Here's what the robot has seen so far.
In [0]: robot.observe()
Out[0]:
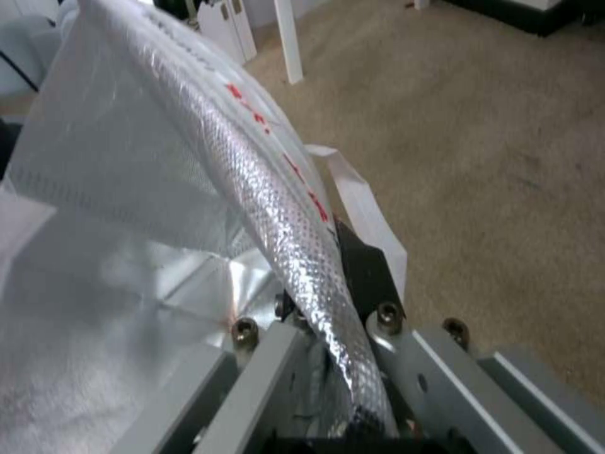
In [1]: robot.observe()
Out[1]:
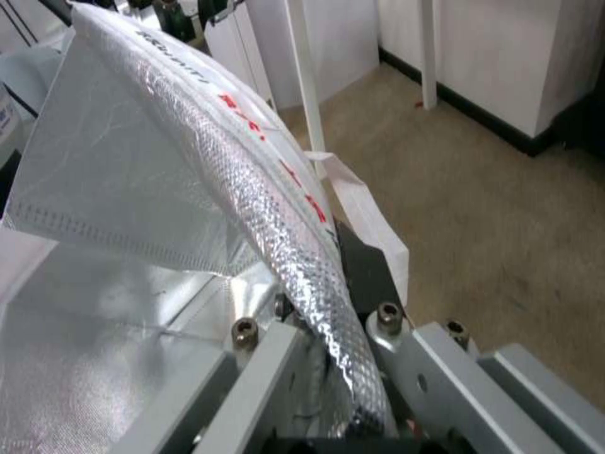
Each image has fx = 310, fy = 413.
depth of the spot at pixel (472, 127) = 45.1 inches
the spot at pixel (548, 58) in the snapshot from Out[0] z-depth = 30.3 inches
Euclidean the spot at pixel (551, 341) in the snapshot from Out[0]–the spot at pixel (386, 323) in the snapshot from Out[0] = 19.3 inches
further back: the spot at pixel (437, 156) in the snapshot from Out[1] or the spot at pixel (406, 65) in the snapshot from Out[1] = The spot at pixel (406, 65) in the snapshot from Out[1]
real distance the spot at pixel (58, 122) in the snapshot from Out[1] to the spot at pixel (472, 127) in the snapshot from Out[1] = 50.0 inches
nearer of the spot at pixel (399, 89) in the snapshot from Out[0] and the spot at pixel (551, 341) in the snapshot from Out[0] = The spot at pixel (551, 341) in the snapshot from Out[0]
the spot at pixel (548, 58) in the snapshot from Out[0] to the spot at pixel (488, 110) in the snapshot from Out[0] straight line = 8.3 inches
